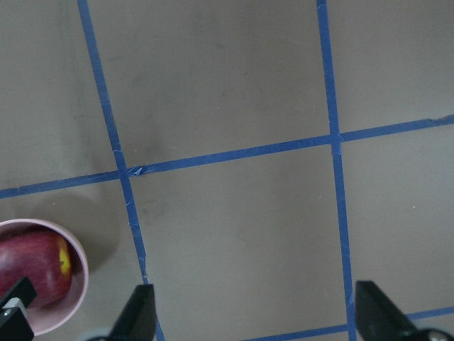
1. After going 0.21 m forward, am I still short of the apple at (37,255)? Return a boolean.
False
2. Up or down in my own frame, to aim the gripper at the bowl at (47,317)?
For pointing at the bowl at (47,317), the required vertical shift in the tool frame is down.
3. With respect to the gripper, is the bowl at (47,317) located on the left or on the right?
Easy: left.
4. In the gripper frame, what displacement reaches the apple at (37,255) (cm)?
You'd move 20.3 cm to the left, 4.2 cm down and 15.9 cm forward.
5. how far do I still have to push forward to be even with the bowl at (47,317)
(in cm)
Looks like 17.3 cm.
